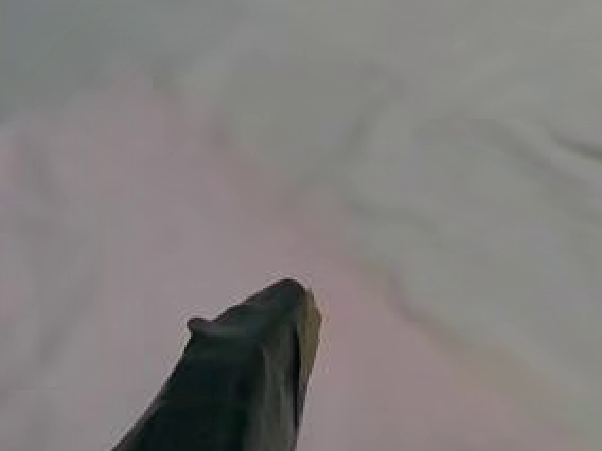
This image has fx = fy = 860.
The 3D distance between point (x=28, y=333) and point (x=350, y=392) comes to thirteen centimetres.
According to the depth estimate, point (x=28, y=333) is thirty-five centimetres from the camera.
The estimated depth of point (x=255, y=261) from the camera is forty centimetres.
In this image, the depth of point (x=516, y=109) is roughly sixty-four centimetres.
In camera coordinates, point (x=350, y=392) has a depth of thirty-six centimetres.
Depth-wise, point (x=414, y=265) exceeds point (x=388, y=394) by sixteen centimetres.
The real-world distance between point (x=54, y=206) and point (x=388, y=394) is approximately seventeen centimetres.
